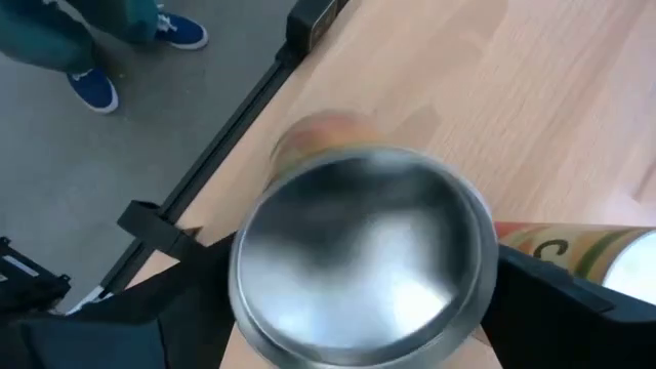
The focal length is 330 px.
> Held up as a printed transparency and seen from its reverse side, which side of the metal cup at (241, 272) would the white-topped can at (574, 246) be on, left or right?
Left
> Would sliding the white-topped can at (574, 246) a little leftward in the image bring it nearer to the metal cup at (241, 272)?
Yes
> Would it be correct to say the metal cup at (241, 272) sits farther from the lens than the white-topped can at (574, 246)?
No
